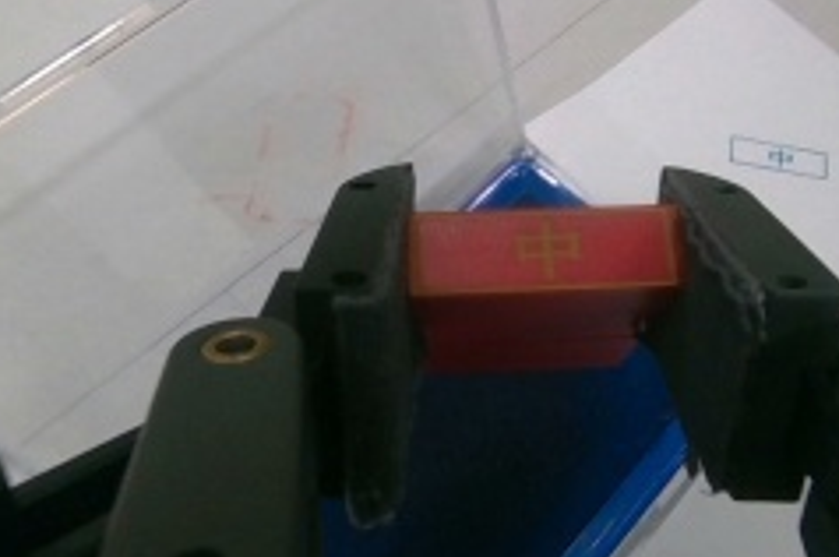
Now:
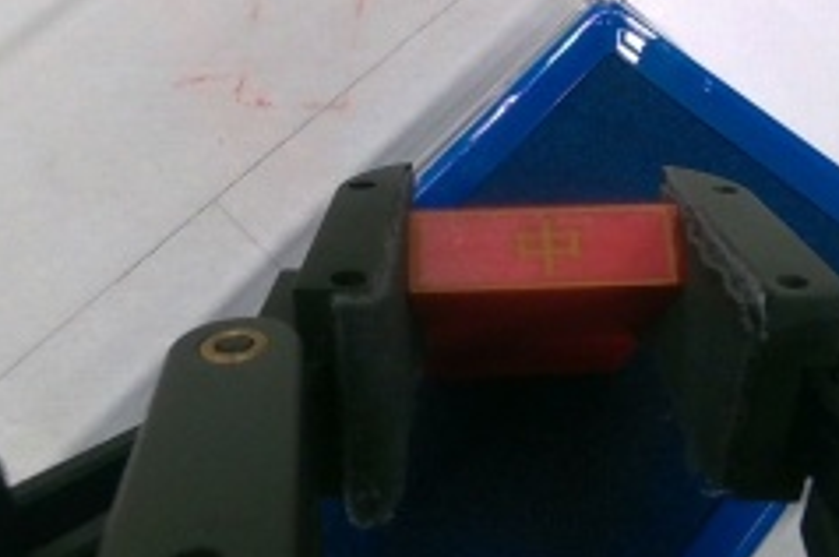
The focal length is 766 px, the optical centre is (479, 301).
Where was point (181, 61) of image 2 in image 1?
[205, 184]
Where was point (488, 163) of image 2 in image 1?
hidden
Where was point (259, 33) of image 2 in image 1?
[265, 165]
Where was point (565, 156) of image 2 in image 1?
hidden
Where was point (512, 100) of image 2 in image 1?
hidden
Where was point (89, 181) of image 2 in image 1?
[131, 272]
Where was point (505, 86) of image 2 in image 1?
hidden
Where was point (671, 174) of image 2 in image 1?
on the gripper
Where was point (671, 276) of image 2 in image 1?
on the gripper
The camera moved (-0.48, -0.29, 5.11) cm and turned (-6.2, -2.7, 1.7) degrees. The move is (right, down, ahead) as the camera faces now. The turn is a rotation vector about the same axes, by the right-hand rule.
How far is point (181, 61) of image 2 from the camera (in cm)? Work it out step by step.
Same point in image 1: (205, 184)
Lens distortion: small
With the camera's turn undone = (205, 184) rotated by (6.2, 2.7, -1.7) degrees = (235, 108)
Parallax in x = 235 - 181 = 54 px
Pixels from centre = 235 - 479 = -244 px
Depth = (focal length * move right - pixels from centre * move ahead) / parallax = (766 * (-0.48) - (-244) * 5.11) / 54 = (-367.68 - (-1246.84)) / 54 = 879.16 / 54 = 16.3 cm
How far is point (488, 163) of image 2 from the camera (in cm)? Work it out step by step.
Same point in image 1: hidden, so can't triangulate
Estimated depth: about 13.8 cm
